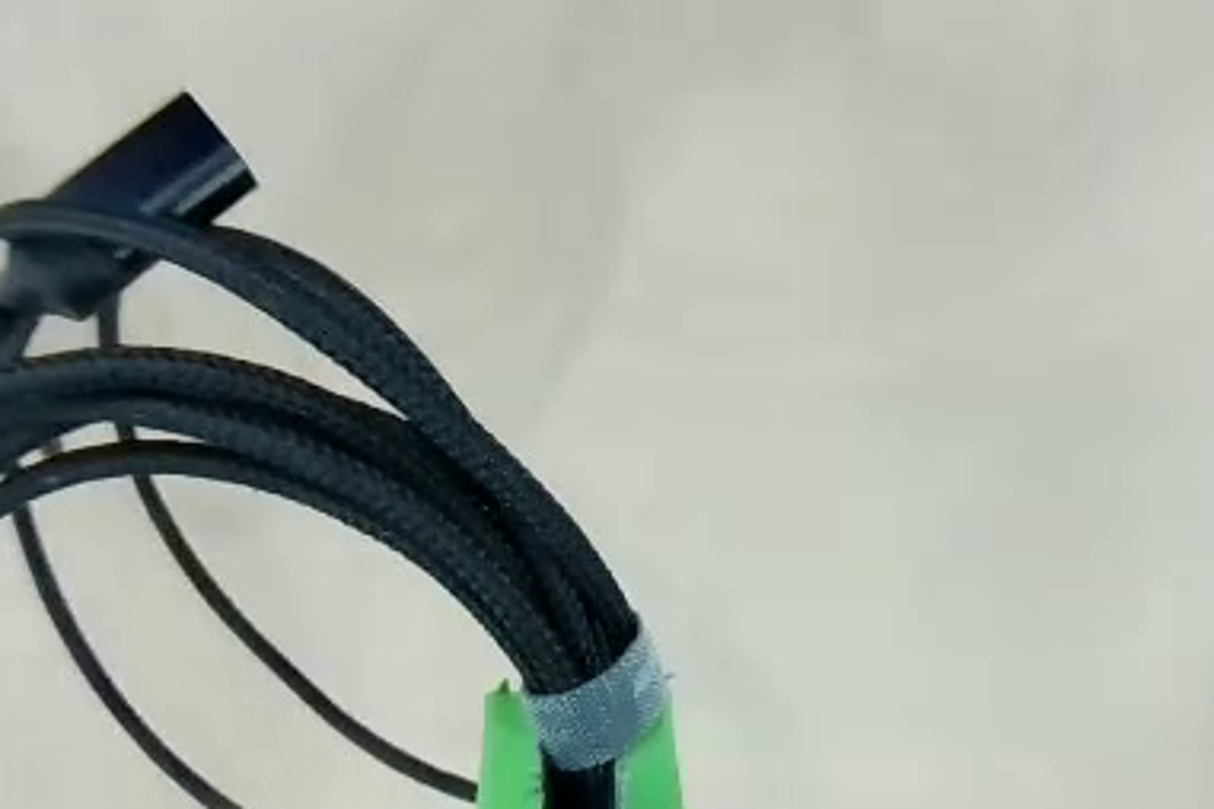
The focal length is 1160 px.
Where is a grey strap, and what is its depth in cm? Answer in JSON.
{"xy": [591, 721], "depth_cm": 13.2}
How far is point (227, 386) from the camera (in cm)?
12.7
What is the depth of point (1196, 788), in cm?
34.7
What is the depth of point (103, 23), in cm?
27.2
